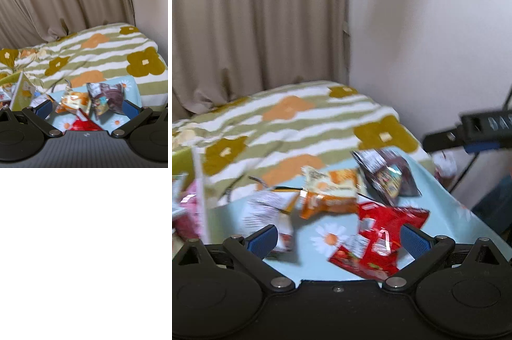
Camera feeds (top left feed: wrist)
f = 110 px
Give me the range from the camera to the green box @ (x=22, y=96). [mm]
Looks like 359 millimetres.
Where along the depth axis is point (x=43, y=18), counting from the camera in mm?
Maybe 1063 millimetres.
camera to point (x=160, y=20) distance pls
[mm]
About 608 millimetres from the camera.
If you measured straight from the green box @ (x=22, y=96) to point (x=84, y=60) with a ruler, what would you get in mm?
Around 545 millimetres, point to point.
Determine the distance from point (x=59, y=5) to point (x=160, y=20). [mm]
That's roughly 1035 millimetres.
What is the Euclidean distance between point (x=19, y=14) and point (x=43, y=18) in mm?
Best guess: 367 millimetres.
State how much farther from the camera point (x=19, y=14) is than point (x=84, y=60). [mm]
That's about 195 millimetres.
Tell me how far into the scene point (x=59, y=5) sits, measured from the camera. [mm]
Estimated at 954 millimetres.
